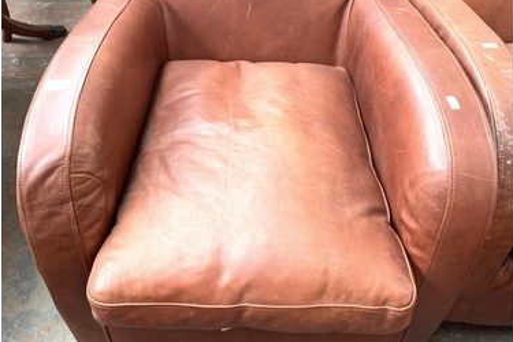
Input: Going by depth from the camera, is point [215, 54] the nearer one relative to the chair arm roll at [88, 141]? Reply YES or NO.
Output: NO
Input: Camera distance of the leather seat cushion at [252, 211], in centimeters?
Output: 136.4 centimeters
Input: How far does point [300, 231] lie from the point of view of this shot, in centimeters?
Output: 133.6 centimeters
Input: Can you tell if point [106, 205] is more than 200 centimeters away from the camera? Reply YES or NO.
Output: NO
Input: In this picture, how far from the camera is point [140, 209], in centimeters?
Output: 136.9 centimeters
